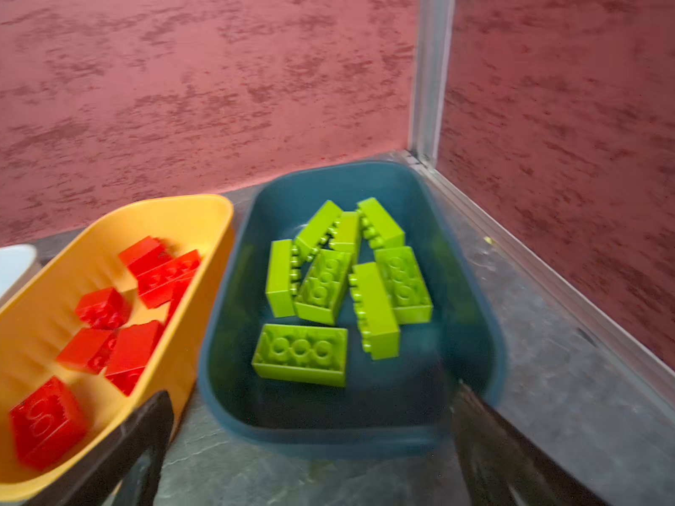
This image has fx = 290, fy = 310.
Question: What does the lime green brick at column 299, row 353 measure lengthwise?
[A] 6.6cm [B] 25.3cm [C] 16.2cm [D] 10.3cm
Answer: A

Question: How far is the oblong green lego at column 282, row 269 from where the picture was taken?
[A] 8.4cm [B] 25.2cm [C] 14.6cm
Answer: B

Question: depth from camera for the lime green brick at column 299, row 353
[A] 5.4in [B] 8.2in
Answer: B

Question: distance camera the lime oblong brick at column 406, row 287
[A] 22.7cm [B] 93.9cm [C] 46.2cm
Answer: A

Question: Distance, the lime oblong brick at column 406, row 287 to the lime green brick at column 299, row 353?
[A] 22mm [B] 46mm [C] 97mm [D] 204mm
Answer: C

